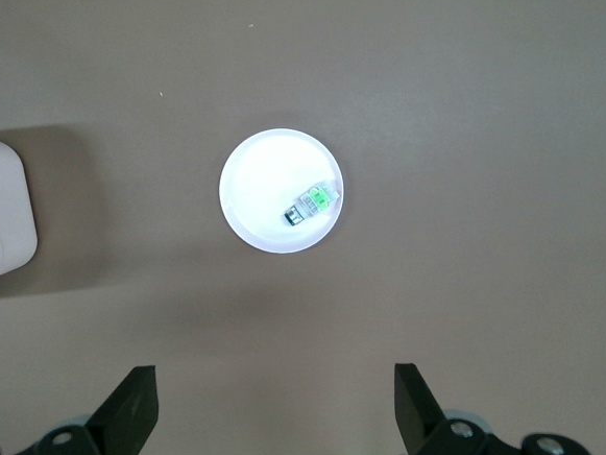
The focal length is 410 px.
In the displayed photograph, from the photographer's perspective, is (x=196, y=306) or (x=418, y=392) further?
(x=196, y=306)

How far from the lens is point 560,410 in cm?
65.6

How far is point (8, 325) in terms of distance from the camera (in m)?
0.651

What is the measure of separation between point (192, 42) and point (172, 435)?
62.9 cm

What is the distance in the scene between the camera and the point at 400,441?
668mm

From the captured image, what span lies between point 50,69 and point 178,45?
198mm

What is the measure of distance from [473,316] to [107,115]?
64.5 cm

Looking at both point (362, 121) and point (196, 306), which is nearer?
point (362, 121)

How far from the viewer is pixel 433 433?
10.8cm

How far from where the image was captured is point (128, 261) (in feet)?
2.081

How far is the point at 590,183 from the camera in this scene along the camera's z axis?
60.8 cm

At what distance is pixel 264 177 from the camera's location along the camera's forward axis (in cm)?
60.7

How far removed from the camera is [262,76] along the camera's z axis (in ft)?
1.952

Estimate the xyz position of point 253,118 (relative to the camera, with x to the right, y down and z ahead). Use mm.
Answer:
(-73, -163, 603)

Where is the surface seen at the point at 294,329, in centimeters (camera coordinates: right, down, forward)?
(-1.3, 16.2, 64.5)

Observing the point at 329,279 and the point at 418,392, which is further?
the point at 329,279

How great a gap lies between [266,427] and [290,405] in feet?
0.185

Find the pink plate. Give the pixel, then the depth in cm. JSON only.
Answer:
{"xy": [269, 172], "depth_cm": 60.6}
